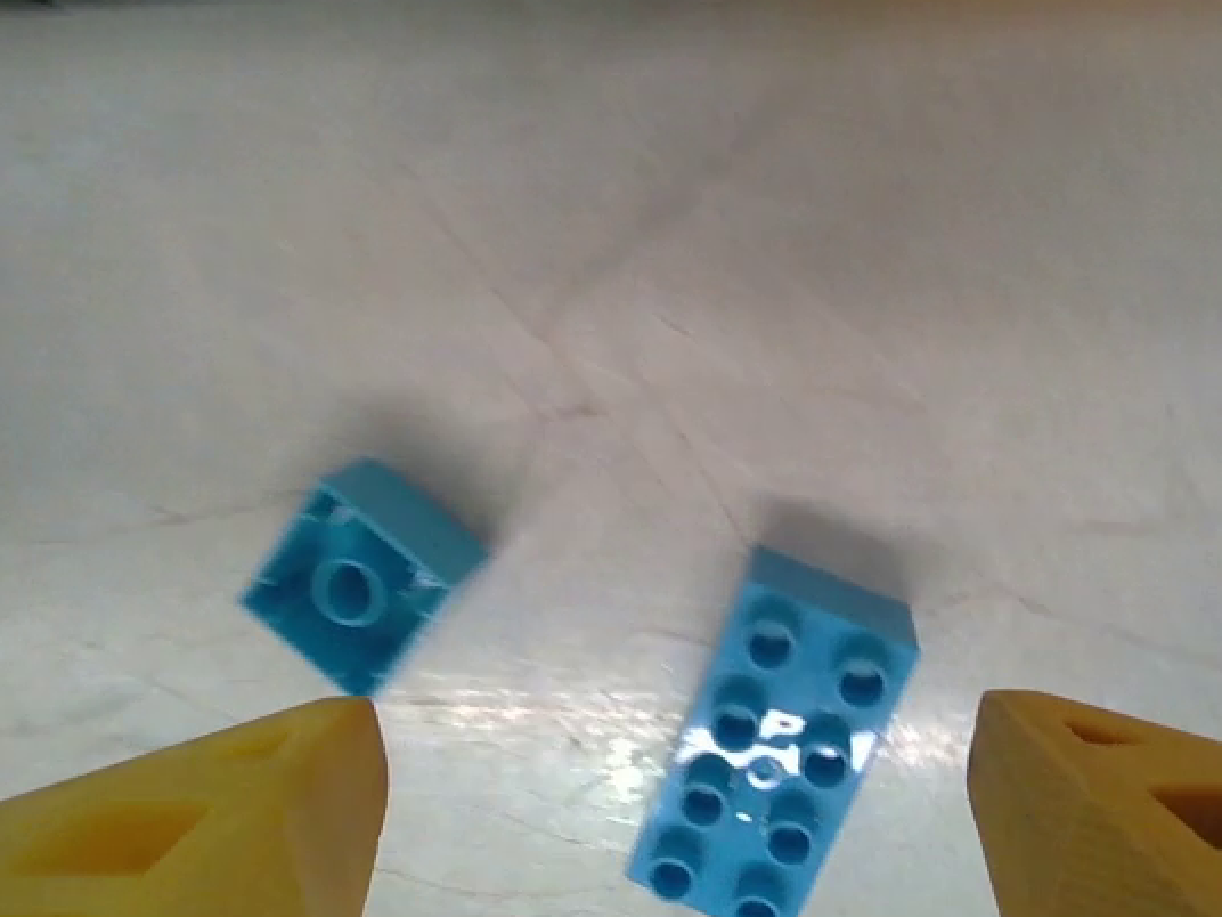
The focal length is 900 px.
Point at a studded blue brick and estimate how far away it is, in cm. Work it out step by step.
Pixel: (815, 660)
Edges: (689, 715), (858, 784)
Size in pixels = sqrt((858 - 689)^2 + (784 - 715)^2) = 183 px
Physical size ≈ 3.0 cm
Distance = focal length * physical size / size in pixels = 900 * 3.0 / 183 = 14.8 cm
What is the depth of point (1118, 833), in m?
0.065
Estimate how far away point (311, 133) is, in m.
0.173
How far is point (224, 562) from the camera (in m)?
0.192
